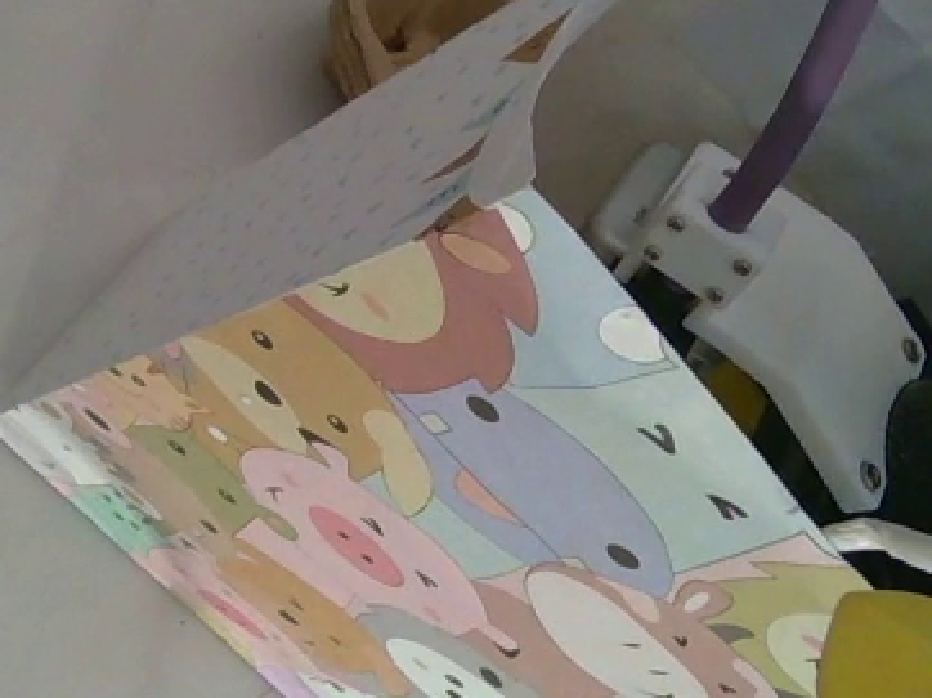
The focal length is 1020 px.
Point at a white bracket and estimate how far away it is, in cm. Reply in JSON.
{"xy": [796, 307], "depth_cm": 20.5}
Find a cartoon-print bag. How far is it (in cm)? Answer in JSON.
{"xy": [402, 449], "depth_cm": 20.4}
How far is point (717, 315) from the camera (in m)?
0.195
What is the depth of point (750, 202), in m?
0.194
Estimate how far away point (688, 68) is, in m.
0.246
